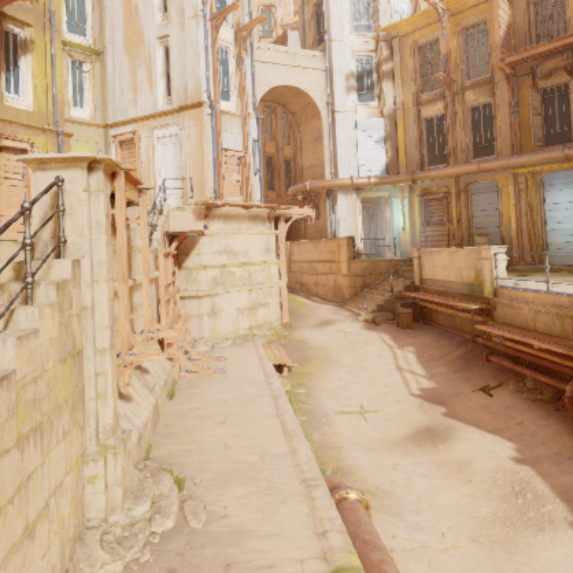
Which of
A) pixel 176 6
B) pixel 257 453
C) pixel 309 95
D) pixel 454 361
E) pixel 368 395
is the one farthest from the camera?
pixel 309 95

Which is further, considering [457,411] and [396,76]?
[396,76]

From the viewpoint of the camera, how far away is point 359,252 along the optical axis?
23.8 metres

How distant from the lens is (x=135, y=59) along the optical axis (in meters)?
19.0

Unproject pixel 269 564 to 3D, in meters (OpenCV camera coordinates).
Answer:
(-0.22, 2.91, 5.00)

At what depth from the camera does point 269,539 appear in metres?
5.39

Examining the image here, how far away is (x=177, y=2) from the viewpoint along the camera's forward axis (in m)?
17.9

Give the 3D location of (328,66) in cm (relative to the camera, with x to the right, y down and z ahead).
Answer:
(220, -1191, 2284)

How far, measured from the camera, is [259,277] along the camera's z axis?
17719mm

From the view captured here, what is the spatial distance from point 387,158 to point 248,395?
1744 cm

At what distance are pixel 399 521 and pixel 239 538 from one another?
13.0 feet

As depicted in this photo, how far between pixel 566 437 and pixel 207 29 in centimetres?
1842

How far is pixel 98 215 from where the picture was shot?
522cm

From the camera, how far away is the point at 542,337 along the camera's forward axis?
444 inches

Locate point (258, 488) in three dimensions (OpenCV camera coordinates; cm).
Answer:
(-43, 279, 646)

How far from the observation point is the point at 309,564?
501cm

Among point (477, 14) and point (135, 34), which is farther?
point (477, 14)

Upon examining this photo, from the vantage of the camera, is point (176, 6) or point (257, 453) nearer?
point (257, 453)

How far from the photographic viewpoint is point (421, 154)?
23.2 m

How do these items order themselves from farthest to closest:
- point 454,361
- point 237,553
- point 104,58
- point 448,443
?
point 104,58 > point 454,361 > point 448,443 > point 237,553

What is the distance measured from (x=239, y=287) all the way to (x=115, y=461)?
37.8 ft

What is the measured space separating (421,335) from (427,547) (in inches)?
364

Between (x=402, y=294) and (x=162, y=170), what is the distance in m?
11.7
